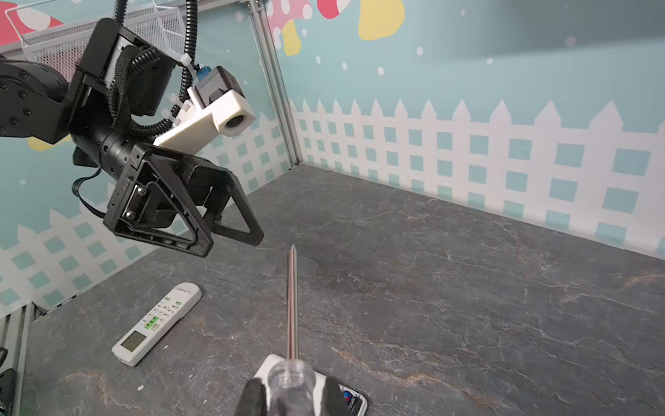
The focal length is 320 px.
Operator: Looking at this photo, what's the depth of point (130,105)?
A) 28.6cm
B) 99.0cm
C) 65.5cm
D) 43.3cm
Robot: A
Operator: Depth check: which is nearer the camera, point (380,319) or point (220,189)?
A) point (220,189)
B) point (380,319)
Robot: A
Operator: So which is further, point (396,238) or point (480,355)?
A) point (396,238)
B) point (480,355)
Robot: A
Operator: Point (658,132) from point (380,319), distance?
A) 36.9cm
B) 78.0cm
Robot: A
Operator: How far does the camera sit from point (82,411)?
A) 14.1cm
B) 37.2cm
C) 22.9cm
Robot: B
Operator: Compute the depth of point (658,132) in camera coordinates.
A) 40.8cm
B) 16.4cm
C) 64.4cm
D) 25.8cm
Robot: A
